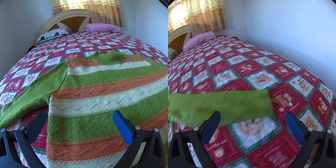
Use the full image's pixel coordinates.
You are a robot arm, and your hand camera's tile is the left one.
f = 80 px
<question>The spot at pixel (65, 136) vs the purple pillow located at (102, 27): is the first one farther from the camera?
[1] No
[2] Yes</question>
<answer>1</answer>
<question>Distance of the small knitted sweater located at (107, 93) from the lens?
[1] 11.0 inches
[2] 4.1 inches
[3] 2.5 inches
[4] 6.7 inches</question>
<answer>4</answer>
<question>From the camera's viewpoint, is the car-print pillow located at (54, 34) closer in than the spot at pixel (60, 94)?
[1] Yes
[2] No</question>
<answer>2</answer>
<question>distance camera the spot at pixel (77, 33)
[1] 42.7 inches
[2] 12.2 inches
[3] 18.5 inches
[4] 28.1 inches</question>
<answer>1</answer>
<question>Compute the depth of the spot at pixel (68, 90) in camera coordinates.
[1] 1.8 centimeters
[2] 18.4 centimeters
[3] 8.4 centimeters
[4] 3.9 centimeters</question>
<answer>2</answer>
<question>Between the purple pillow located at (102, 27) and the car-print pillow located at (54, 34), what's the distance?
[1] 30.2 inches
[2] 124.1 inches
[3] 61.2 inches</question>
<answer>1</answer>
